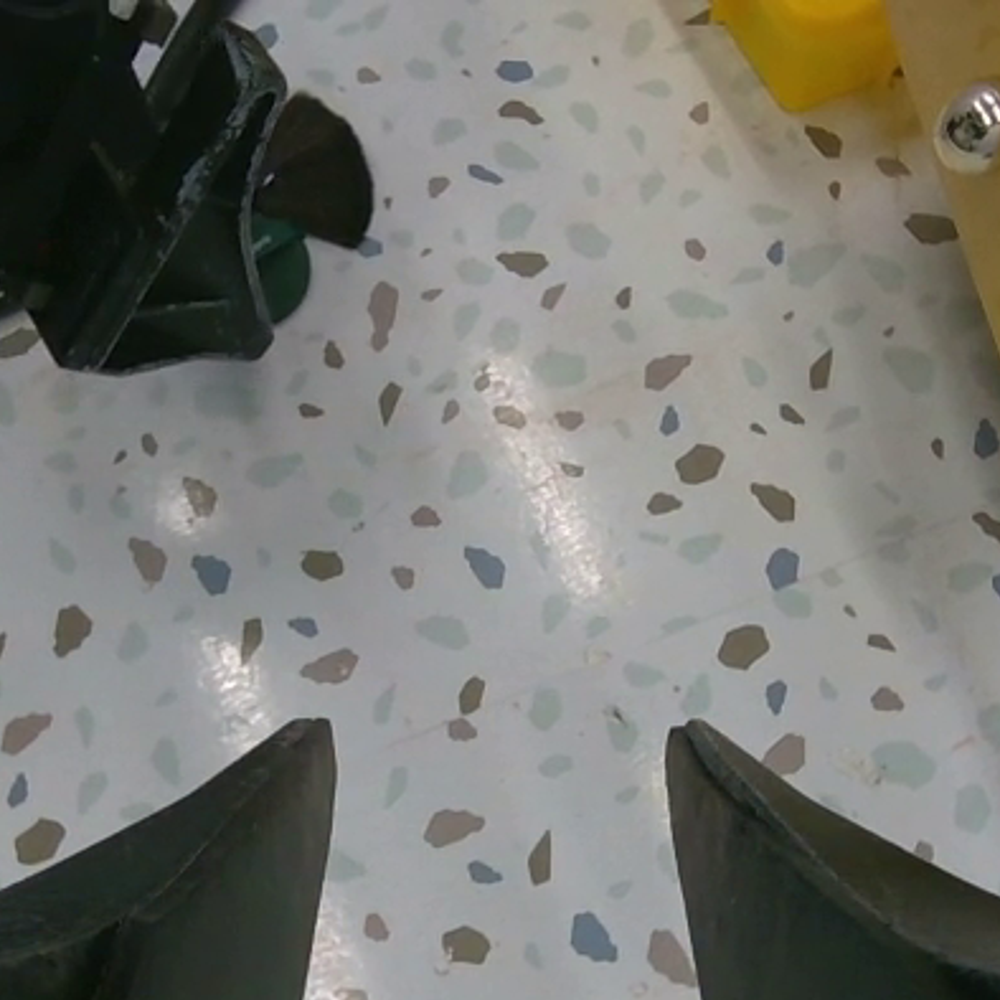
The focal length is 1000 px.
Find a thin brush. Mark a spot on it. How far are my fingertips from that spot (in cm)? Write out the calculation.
Where the fingertips would meet: at (495, 744), depth ≈ 14.9 cm
Thin brush: at (318, 176), depth ≈ 40.6 cm
Forward = object depth − fingertip depth = 40.6 − 14.9 = 25.7 cm
Right of the fingertips ≈ -7.5 cm
Down from the fingertips ≈ -20.1 cm
Total distance = √(forward² + right² + down²) = √(25.7² + (-7.5)² + (-20.1)²) = 33.5 cm
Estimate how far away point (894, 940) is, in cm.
6.9
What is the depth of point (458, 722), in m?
0.354
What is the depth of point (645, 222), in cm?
40.2
